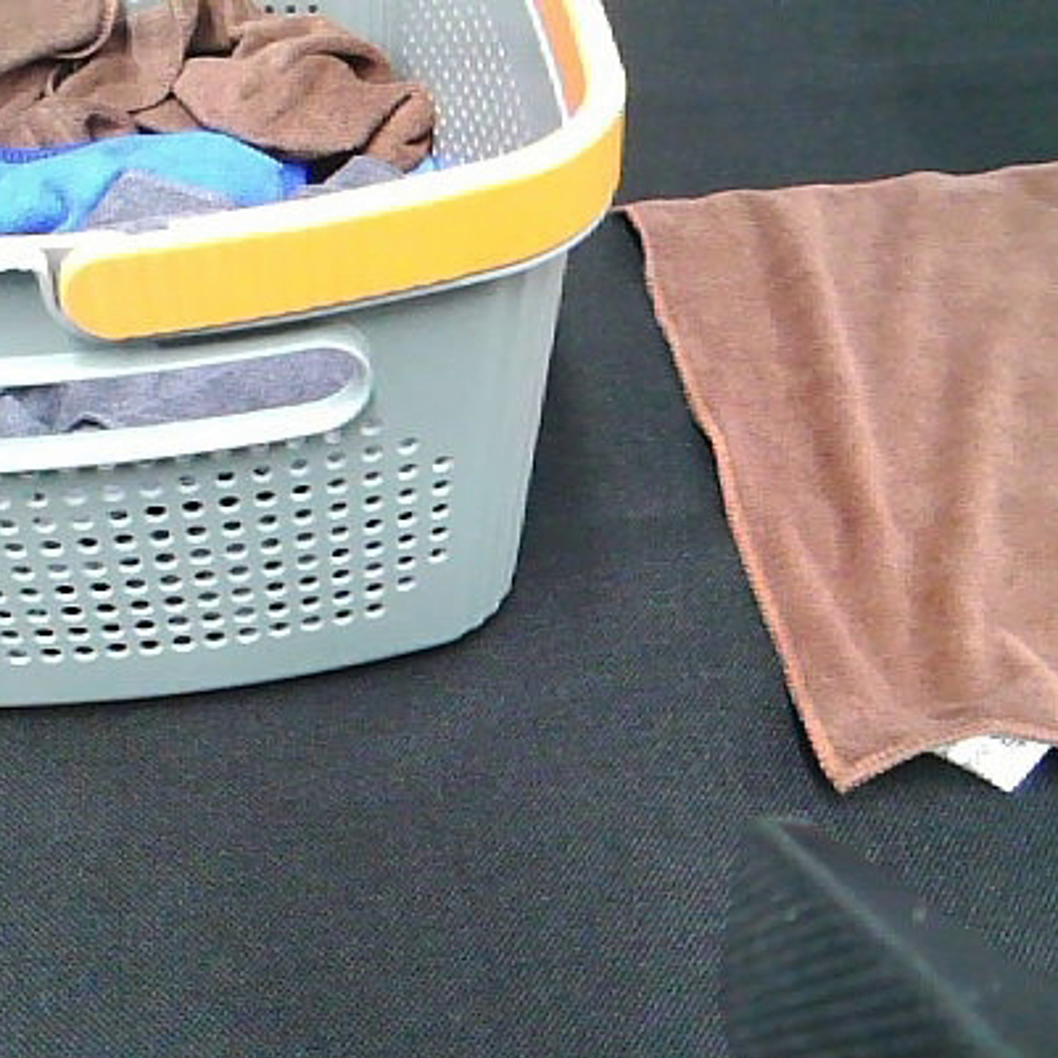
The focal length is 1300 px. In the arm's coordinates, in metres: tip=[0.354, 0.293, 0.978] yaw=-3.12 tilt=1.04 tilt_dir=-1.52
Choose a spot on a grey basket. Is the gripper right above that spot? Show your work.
Grey basket: at (162, 529)
Going straight down, the gripper lands: below the image
Offset right in the image: about -0.054 m
Offset up in the image: about 0.189 m
Image right, in the arm's axes = (cos(yaw), sin(yaw)) = (cos(-3.12), sin(-3.12)) = (-1.000, -0.022)
Image up, in the arm's axes = (-sin(yaw), cos(yaw)) = (0.022, -1.000)
Move = offset right * image right + offset up * image up = -0.054 * (-1.000, -0.022) + 0.189 * (0.022, -1.000) = (0.058, -0.188) m
Target = tip + move = (0.354, 0.293) + (0.058, -0.188) = (0.412, 0.105) m
Length of the move = sqrt(0.058^2 + (-0.188)^2) = 0.197 m
Lined up (within 0.02 m)? 0.197 >= 0.02, so no
